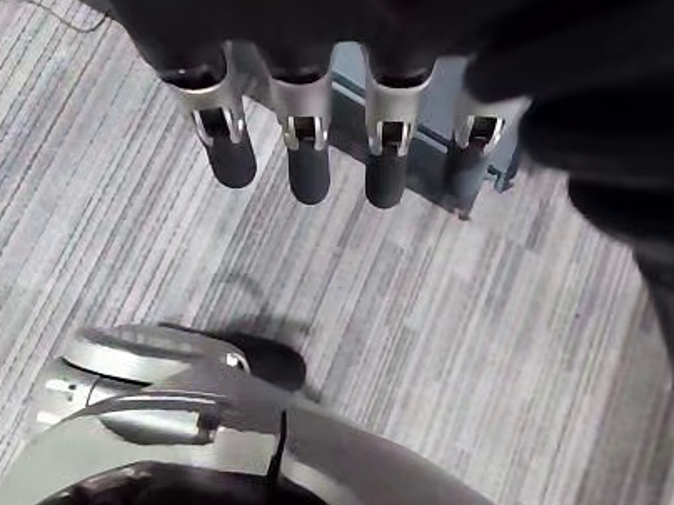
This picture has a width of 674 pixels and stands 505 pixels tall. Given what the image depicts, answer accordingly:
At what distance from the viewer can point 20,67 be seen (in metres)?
0.558

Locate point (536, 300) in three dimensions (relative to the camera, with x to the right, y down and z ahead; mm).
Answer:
(272, 66, 671)

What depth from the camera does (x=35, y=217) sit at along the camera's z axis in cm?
53.5

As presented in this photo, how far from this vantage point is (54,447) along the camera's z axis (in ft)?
0.521

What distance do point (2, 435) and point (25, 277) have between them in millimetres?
154

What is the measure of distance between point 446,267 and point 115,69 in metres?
0.435

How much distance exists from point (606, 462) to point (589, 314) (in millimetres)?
205

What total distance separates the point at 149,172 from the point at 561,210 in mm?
536

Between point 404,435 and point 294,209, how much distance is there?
0.301 meters

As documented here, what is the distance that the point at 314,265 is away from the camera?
603mm

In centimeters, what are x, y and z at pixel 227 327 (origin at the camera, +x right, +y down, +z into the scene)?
(-12.0, 8.4, 56.4)

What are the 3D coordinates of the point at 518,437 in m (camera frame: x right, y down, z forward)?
(0.236, 0.240, 0.622)

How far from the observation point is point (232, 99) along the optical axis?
137 mm

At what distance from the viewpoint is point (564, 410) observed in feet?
2.120

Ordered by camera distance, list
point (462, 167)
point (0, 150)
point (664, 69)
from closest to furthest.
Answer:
point (664, 69)
point (462, 167)
point (0, 150)

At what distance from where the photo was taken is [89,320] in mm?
530

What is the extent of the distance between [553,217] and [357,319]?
32.3 cm

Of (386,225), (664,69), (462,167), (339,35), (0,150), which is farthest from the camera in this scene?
(386,225)

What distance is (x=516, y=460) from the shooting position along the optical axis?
2.016 feet

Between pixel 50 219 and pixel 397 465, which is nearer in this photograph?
pixel 397 465

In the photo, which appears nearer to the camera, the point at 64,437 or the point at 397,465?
the point at 397,465

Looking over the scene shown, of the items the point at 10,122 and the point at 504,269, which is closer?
the point at 10,122

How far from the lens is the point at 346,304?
60.3 cm
